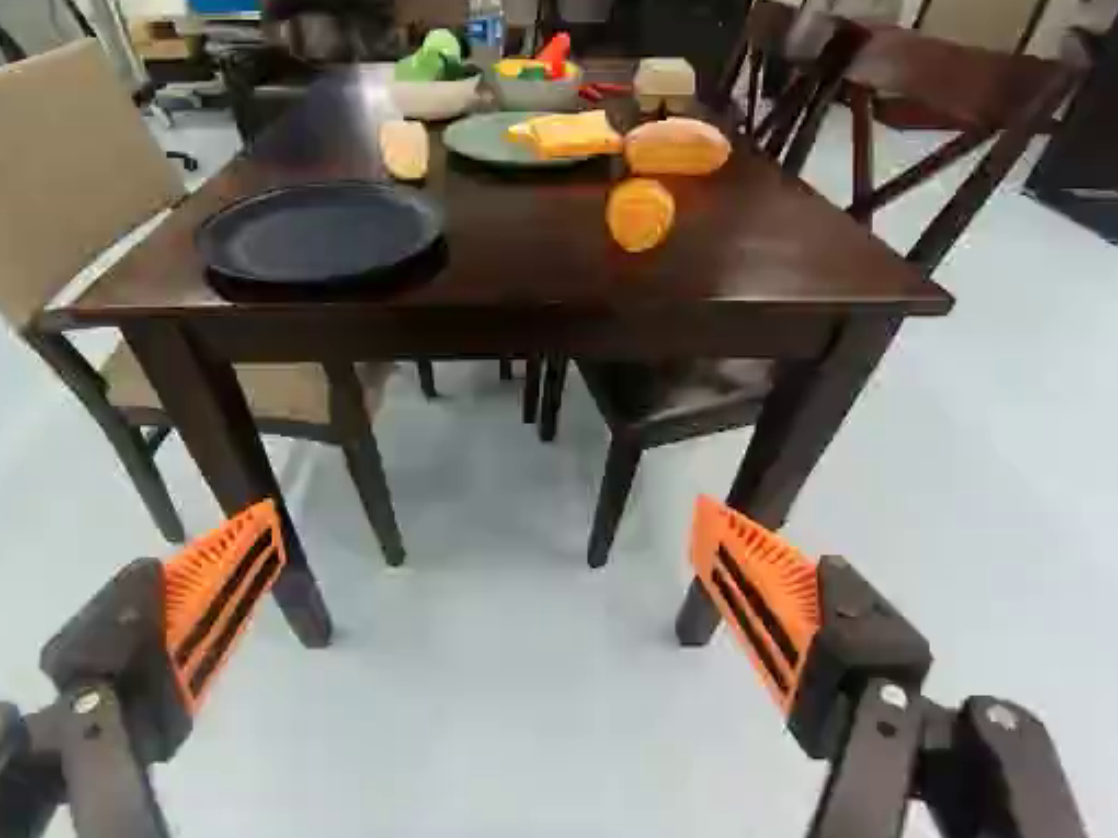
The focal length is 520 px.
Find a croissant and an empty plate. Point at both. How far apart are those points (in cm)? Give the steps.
Croissant: pixel (641, 213), depth ≈ 51.4 cm
Empty plate: pixel (325, 235), depth ≈ 54.4 cm
Offset in the image plane ≈ 32.0 cm
Depth offset = 54.4 - 51.4 = 3.0 cm
Straight-line distance = sqrt(offset in the image plane^2 + depth offset^2) = sqrt(32.0^2 + 3.0^2) = 32.1 cm
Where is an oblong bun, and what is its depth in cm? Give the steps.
Position in the image: (680, 148)
Opposite edges: (623, 148), (731, 148)
Span in pixels = 731 - 623 = 108 px
Physical span ≈ 13.3 cm
Depth = focal length * physical span / span in pixels = 520 * 13.3 / 108 = 64.0 cm
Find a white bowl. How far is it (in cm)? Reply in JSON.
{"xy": [432, 97], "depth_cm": 84.8}
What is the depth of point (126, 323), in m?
0.452
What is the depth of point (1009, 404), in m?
1.351
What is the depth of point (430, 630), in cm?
91.6
